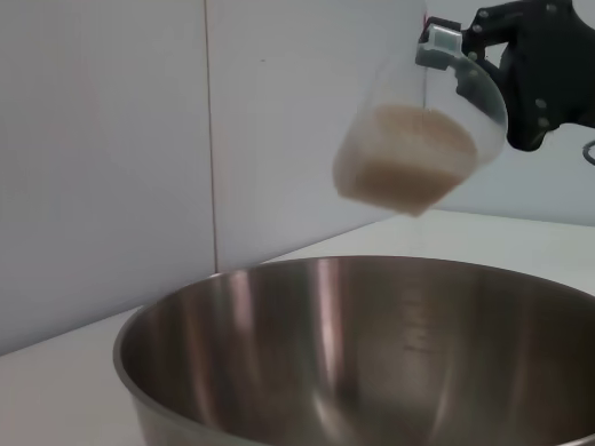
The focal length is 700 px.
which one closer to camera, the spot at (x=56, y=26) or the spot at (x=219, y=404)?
spot at (x=219, y=404)
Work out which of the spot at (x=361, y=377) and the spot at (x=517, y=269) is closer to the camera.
spot at (x=361, y=377)
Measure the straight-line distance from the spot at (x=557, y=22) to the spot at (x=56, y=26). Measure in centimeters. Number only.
34.0
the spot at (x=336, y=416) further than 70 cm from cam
no
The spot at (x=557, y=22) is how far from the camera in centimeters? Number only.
39.5
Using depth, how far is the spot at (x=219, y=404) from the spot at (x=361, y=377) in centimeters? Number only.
8.6
